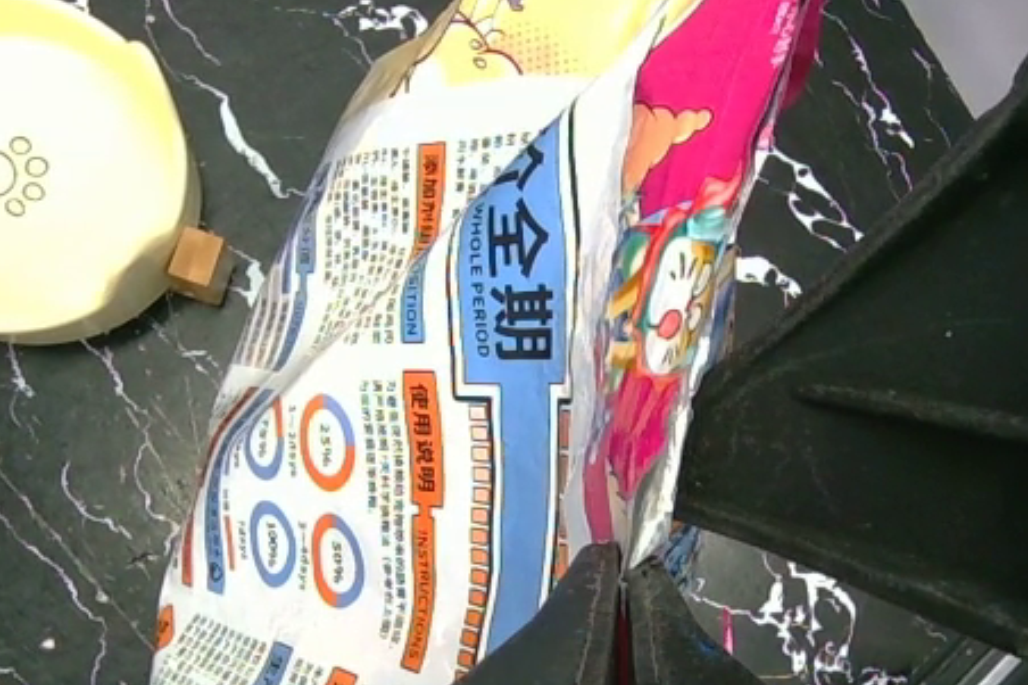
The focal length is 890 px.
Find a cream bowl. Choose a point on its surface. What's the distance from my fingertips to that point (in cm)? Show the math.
Where the fingertips would meet: at (622, 571), depth: about 14.9 cm
Cream bowl: at (26, 158), depth: about 34.3 cm
Forward = object depth - fingertip depth = 34.3 - 14.9 = 19.4 cm
Right of the fingertips: about -23.5 cm
Down from the fingertips: about -13.7 cm
Total distance = sqrt(forward^2 + right^2 + down^2) = sqrt(19.4^2 + (-23.5)^2 + (-13.7)^2) = 33.4 cm
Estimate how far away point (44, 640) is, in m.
0.36
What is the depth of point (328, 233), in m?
0.26
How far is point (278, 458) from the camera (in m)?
0.23
